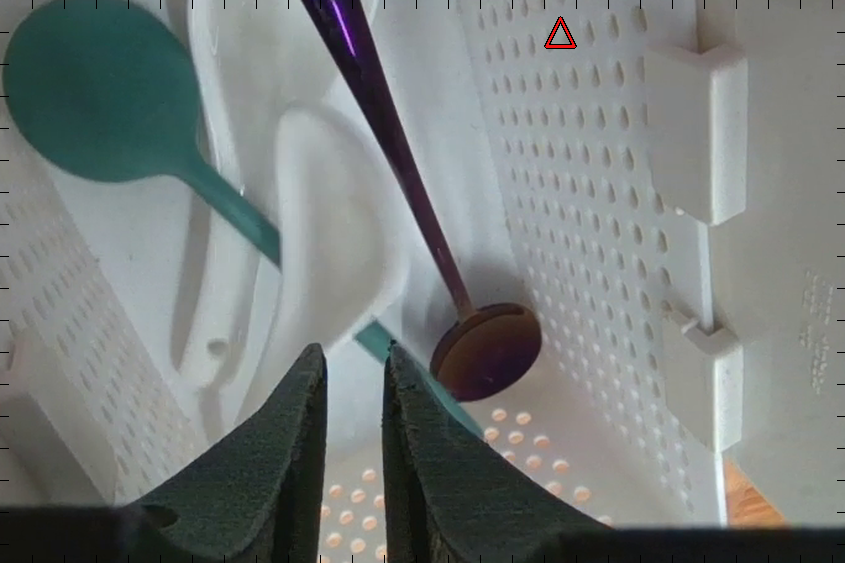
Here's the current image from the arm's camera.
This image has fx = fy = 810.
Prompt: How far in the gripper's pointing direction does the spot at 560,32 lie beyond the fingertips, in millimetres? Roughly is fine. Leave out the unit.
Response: 69

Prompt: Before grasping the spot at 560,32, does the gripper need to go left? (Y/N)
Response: N

